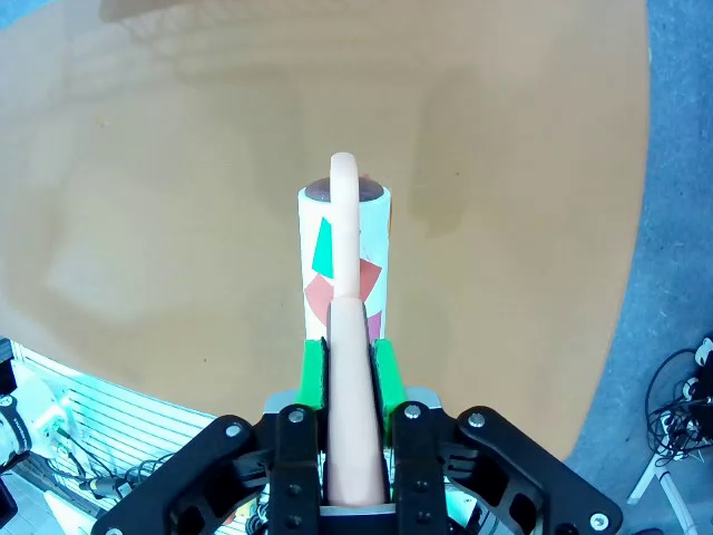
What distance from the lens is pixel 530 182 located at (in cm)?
35.8

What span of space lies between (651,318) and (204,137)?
47.13 inches

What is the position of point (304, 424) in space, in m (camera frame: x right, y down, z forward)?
(-0.015, 0.041, 0.106)

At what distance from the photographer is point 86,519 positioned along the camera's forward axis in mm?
800

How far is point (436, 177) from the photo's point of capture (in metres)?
0.374

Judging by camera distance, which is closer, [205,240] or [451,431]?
[451,431]

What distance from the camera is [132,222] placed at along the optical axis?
451mm

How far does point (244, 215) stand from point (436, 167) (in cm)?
20.6

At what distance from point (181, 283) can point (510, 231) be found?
1.235ft

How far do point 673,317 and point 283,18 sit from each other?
123.8cm

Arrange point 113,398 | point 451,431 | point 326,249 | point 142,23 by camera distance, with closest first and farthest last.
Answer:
point 451,431
point 326,249
point 142,23
point 113,398

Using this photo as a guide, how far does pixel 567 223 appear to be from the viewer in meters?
0.360

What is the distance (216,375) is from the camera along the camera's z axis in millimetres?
477

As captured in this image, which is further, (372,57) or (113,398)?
(113,398)

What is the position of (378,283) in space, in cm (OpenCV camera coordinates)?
(1.1, 0.4, 20.7)

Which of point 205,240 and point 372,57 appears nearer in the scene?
point 372,57

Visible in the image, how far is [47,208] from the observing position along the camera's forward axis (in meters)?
0.484

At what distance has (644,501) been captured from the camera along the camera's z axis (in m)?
1.122

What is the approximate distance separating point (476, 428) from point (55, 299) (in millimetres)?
660

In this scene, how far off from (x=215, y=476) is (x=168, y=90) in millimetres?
449

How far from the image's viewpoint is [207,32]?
380mm

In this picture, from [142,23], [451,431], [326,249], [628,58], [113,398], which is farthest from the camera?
[113,398]

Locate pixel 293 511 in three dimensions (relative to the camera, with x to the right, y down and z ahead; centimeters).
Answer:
(-1.4, 5.2, 7.8)
